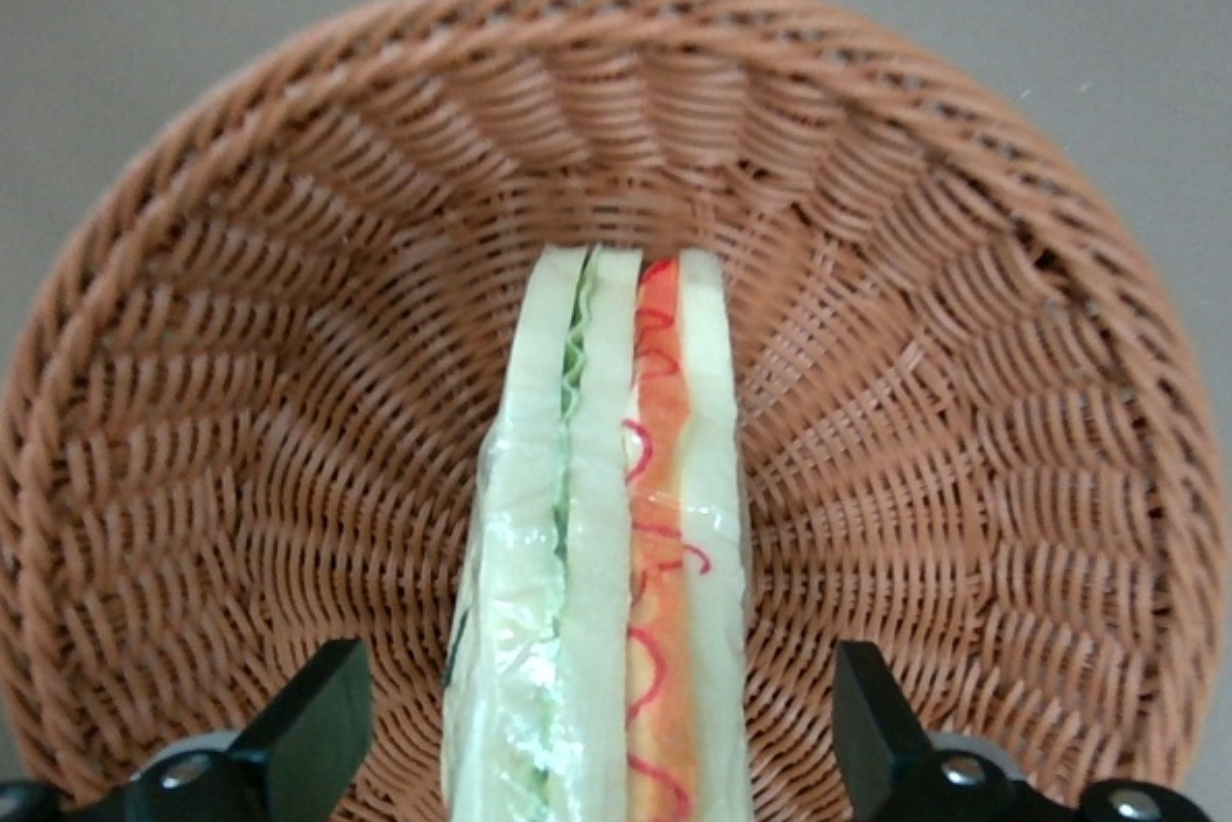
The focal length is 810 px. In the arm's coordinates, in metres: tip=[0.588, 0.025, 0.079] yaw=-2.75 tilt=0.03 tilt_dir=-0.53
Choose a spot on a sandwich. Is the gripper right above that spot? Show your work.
Sandwich: pixel (601, 574)
Going straight down, the gripper lands at: (608, 655)
Error right in the image ≈ 0.000 m
Error up in the image ≈ 0.022 m
Image right, in the arm's axes = (cos(yaw), sin(yaw)) = (cos(-2.75), sin(-2.75)) = (-0.924, -0.382)
Image up, in the arm's axes = (-sin(yaw), cos(yaw)) = (0.382, -0.924)
Move = error right · image right + error up · image up = 0.000 · (-0.924, -0.382) + 0.022 · (0.382, -0.924) = (0.008, -0.020) m
Target = tip + move = (0.588, 0.025) + (0.008, -0.020) = (0.596, 0.005) m
Distance to move = √(0.008² + (-0.020)²) = 0.022 m
Lined up (within 0.02 m)? 0.022 ≥ 0.02, so no
